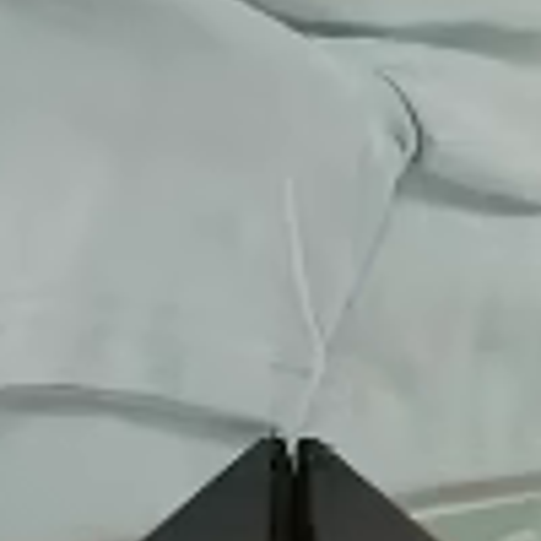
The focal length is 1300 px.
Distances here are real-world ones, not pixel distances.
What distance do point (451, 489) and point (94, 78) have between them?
0.159 meters

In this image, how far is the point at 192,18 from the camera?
31.6 cm

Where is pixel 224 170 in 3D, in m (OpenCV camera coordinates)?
(-0.011, -0.025, 0.324)

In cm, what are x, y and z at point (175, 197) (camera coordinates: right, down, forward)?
(-2.3, -1.8, 31.8)

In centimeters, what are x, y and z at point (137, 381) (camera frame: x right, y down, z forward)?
(-3.2, 2.7, 31.7)

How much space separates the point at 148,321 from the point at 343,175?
0.220 ft

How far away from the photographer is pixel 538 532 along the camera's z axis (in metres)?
0.395

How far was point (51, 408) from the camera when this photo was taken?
1.003ft

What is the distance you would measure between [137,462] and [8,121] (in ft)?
0.290

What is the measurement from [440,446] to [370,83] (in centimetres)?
10.5

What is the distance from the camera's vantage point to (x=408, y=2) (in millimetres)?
350

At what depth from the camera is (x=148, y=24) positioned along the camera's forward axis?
1.017 ft

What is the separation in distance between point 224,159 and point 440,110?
7.0 centimetres

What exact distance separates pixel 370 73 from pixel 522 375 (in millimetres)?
104

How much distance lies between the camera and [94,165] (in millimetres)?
306

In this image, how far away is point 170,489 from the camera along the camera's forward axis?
12.78 inches

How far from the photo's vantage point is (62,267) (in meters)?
0.304

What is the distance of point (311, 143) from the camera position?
0.337 metres
